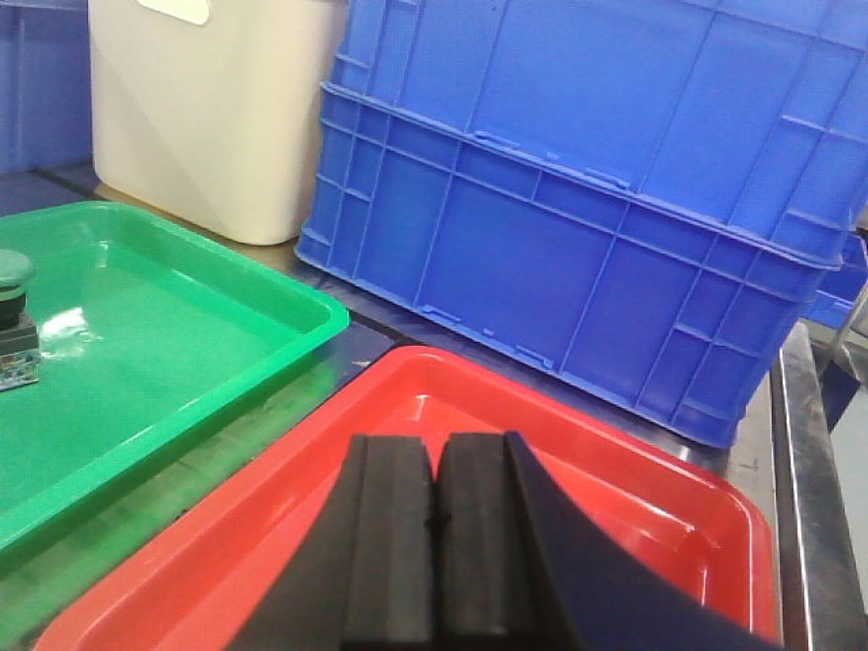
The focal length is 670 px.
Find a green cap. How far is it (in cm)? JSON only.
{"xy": [16, 267], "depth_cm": 35.0}
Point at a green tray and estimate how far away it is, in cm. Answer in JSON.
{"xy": [160, 322], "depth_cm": 47.5}
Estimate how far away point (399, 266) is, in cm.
57.3
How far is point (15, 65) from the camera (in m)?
0.588
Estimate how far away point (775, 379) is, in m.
0.640
